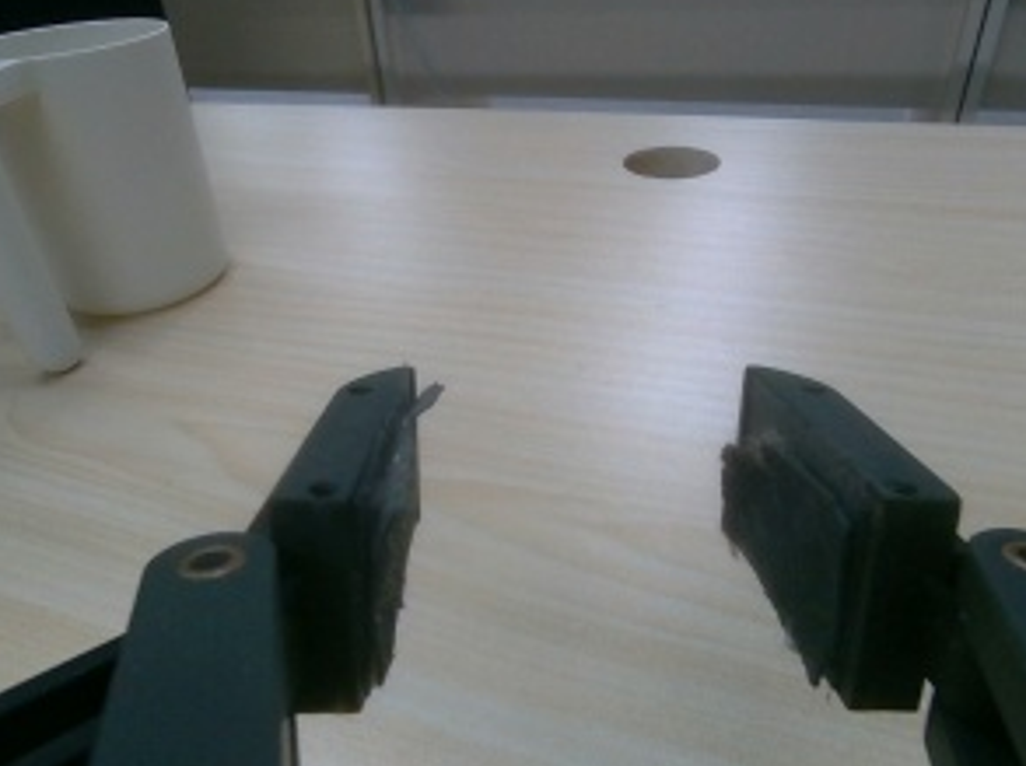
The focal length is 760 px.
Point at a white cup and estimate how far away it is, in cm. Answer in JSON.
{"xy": [50, 145], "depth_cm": 25.4}
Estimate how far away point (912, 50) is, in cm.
137.1
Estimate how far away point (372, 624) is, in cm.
7.6
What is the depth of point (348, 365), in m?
0.261
